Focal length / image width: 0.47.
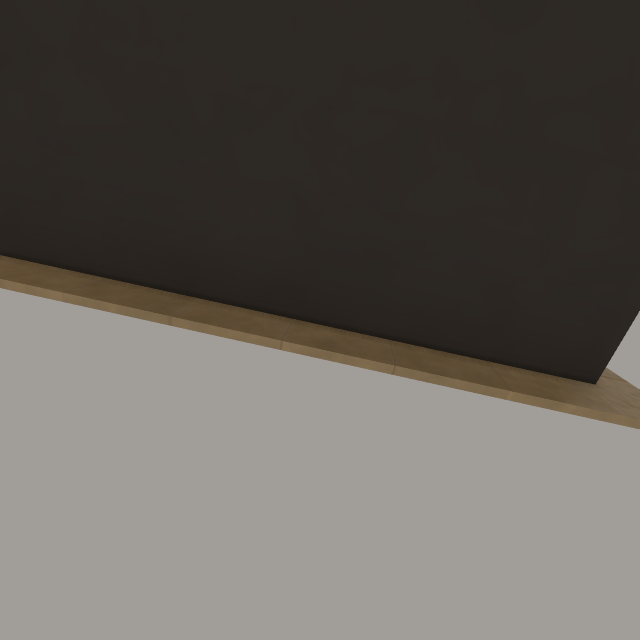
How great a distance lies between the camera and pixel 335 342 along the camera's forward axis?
1601 mm

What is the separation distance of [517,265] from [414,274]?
1.620ft

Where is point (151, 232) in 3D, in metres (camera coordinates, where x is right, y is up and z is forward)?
(-0.903, 0.469, 1.694)

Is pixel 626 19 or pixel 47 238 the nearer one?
pixel 626 19

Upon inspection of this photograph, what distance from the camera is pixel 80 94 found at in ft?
4.91

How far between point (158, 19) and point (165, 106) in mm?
320

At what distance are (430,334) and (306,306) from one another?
697mm

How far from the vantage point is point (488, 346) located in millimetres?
1721

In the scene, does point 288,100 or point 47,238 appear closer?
point 288,100

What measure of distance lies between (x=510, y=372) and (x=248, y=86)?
1888 millimetres

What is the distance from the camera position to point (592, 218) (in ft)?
4.77

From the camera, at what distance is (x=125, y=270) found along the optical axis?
5.862 feet

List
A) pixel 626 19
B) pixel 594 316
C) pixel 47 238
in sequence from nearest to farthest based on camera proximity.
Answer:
pixel 626 19 < pixel 594 316 < pixel 47 238

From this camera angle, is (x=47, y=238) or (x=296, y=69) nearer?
(x=296, y=69)

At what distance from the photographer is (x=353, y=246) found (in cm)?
161.0

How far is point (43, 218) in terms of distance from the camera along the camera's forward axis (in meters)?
1.73

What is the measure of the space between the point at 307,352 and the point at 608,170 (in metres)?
1.55

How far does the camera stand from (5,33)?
1440 millimetres

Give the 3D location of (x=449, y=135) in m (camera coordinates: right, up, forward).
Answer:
(0.573, 0.816, 1.399)

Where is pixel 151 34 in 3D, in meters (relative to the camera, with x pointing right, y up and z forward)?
(-0.737, 1.249, 1.383)

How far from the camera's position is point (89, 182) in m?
1.64

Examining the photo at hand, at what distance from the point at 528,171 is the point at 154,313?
6.058 ft

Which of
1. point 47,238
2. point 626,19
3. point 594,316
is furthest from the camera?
point 47,238
